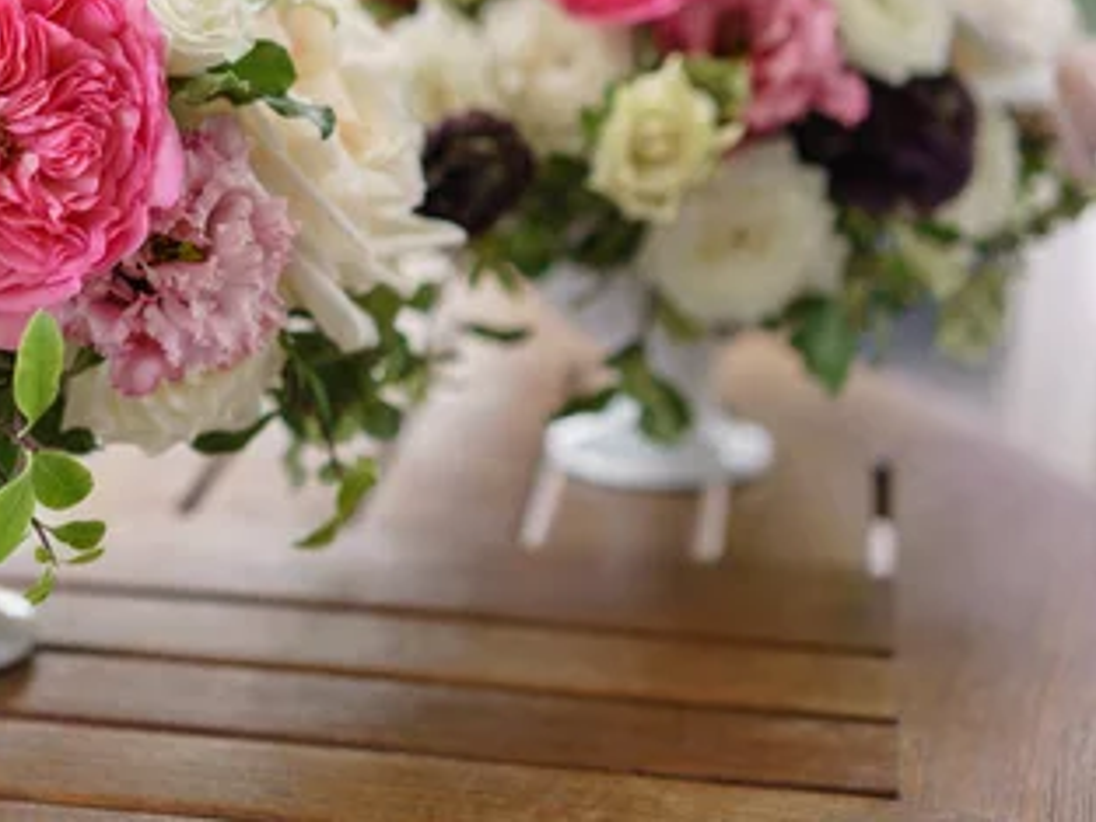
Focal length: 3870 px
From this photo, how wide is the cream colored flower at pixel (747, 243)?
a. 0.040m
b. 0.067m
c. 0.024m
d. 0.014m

b.

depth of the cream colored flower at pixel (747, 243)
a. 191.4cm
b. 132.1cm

b.

